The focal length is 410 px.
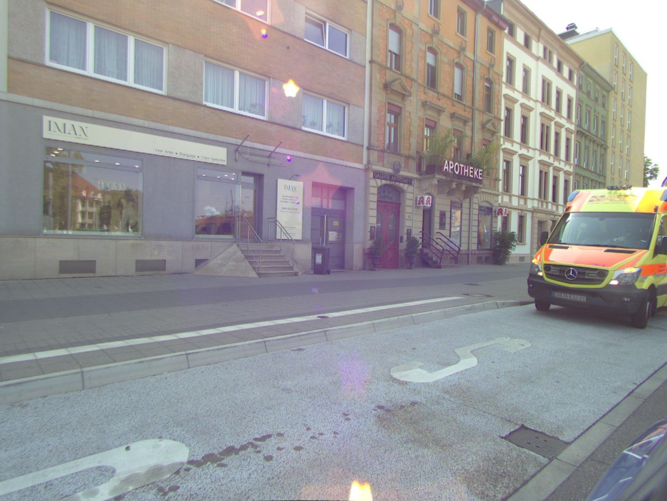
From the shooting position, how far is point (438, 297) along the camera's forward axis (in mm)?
9134

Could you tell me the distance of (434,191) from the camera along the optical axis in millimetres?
22654

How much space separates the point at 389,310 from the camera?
719 centimetres

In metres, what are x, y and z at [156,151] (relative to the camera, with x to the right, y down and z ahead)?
(-5.44, -2.93, 12.32)

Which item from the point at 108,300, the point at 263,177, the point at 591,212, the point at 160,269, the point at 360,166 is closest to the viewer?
the point at 108,300

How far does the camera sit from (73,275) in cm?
1084

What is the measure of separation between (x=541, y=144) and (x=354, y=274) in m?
23.4

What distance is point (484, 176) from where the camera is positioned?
26.1m

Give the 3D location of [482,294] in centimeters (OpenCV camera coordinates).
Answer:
(368, 104, 1056)

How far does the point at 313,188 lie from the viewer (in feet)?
57.7

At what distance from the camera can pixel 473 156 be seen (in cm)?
2422

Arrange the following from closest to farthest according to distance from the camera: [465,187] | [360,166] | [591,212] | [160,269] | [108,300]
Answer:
[108,300] → [591,212] → [160,269] → [360,166] → [465,187]

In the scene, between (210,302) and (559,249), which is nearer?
(210,302)

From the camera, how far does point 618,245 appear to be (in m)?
8.24

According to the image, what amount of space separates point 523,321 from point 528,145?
26752 mm

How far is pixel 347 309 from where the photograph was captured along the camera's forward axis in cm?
724

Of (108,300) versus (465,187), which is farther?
(465,187)

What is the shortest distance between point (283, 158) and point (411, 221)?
8.15 metres

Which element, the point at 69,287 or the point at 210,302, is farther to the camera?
the point at 69,287

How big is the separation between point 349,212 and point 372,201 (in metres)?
1.15

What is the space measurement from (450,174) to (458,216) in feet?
8.55

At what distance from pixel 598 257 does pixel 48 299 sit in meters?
10.4

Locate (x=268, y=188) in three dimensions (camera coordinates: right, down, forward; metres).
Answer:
(-2.44, -2.23, 15.29)
